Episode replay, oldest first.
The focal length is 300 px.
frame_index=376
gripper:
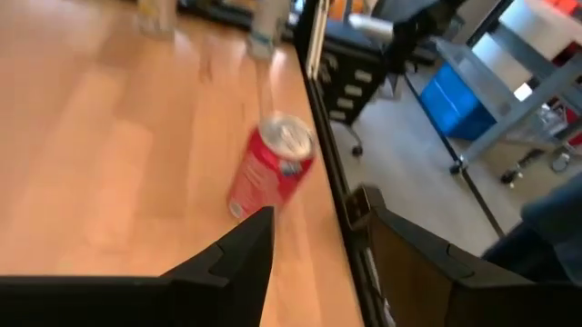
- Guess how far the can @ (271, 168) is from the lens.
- 25.0 cm.
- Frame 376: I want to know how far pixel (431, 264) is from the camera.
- 6.5 cm.
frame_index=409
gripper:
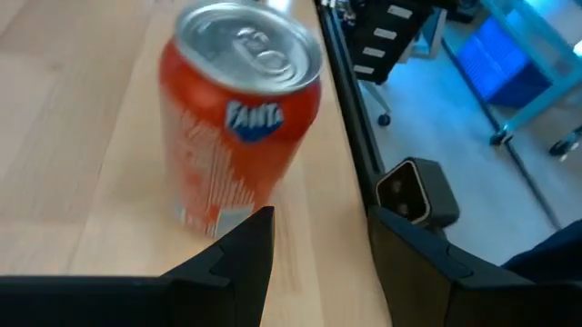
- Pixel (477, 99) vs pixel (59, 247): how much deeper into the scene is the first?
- 191.3 cm.
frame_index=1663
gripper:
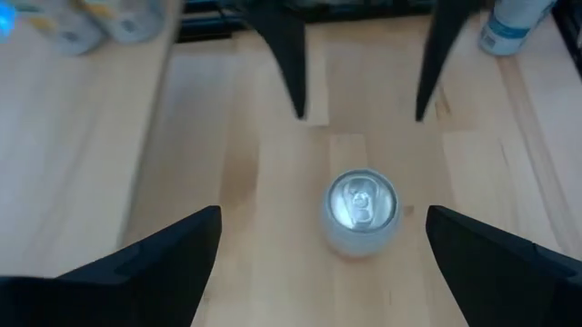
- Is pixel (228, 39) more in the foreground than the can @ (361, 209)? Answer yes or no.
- No.
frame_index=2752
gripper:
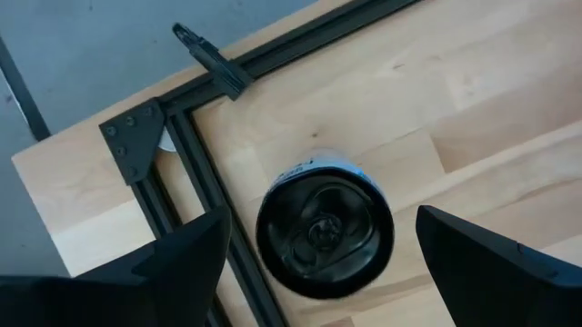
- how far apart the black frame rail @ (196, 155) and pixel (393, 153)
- 17.8 cm.
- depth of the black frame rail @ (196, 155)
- 26.9 cm.
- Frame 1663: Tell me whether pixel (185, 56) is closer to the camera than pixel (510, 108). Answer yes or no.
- No.
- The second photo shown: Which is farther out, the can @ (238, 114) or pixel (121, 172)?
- Pixel (121, 172).
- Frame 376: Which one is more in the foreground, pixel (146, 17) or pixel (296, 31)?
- Pixel (146, 17).
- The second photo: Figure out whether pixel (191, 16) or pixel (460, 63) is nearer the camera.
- Pixel (191, 16).
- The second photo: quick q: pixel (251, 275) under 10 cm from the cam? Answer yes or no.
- Yes.
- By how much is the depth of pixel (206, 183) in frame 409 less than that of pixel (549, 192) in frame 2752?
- 12.7 cm.
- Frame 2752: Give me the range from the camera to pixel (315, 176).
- 11.5 cm.
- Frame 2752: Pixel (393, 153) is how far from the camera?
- 26.4 cm.
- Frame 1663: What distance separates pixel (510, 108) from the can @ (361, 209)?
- 29.0 cm.
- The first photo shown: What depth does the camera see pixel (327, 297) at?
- 31.1 cm.
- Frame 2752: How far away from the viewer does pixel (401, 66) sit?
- 25.5 cm.
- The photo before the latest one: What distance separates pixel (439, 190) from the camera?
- 34.4 cm.
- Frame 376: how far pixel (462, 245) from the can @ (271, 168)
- 172.1 cm.
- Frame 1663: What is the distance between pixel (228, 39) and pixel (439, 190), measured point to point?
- 39.2 cm.
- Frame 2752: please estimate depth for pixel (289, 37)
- 24.6 cm.
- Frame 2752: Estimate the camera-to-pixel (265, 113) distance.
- 27.0 cm.
